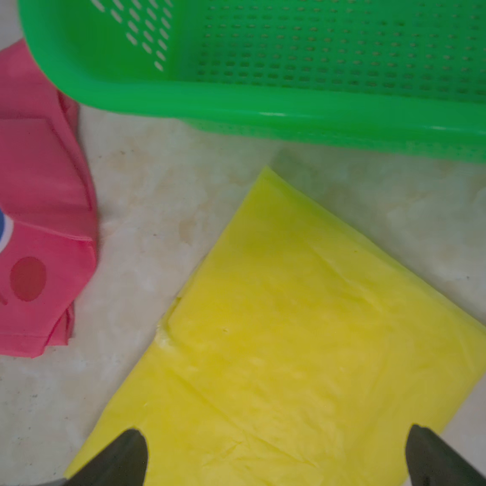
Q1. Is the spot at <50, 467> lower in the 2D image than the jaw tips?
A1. Yes.

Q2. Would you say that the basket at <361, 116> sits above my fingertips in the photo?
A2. Yes.

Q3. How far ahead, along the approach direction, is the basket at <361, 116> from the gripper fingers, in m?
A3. 0.07m forward.

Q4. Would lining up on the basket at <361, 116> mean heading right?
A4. Yes

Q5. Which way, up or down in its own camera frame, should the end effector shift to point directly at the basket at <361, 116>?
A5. Go up.

